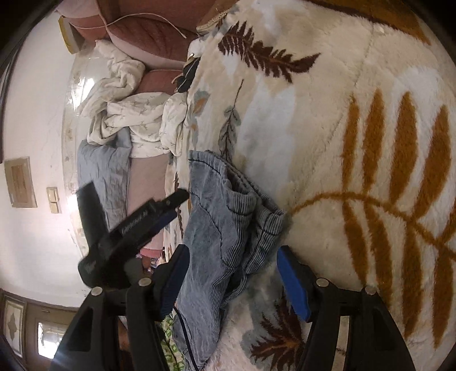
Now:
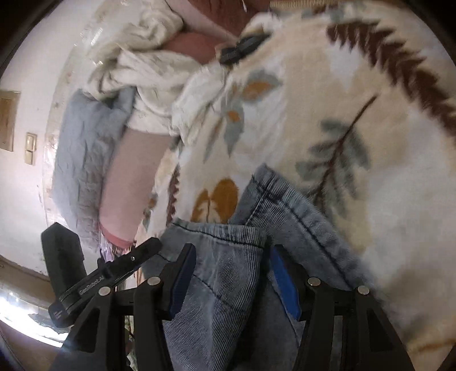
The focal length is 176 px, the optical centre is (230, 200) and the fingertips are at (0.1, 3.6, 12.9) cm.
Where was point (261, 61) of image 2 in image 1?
[199, 81]
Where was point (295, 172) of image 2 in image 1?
[218, 146]
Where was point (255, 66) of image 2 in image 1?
[196, 87]
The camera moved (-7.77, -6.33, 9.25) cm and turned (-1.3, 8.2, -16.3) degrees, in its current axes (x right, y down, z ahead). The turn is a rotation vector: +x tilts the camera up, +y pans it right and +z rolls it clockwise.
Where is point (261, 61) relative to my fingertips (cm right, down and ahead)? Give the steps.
Match in image 1: (199, 81)
Lens distortion: too large to triangulate
Depth ≈ 18.8 cm
Right of the camera ≈ 4.3 cm
Down from the camera ≈ -19.9 cm
Offset = (right, down, depth) - fingertips = (4.3, -19.9, 18.8) - (0.1, 3.6, 12.9) = (4.2, -23.5, 5.9) cm
Between the fingers? no
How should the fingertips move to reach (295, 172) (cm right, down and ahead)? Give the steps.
Match in image 1: (218, 146)
Lens distortion: small
Without the rotation = (218, 146) rotated by (1.3, -8.2, 16.3) degrees = (209, 136)
Disparity in x = 209 - 295 = -86 px
Pixels from centre = 209 - 230 = -21 px
Depth = (focal length * move right - pixels from centre * move ahead) / disparity = (176 * (-7.77) - (-21) * 9.25) / (-86) = (-1367.52 - (-194.25)) / (-86) = -1173.27 / (-86) = 13.6 cm
Right of the camera ≈ 5.4 cm
Down from the camera ≈ -2.4 cm
Offset = (right, down, depth) - fingertips = (5.4, -2.4, 13.6) - (0.1, 3.6, 12.9) = (5.3, -6.0, 0.7) cm
Between the fingers? no
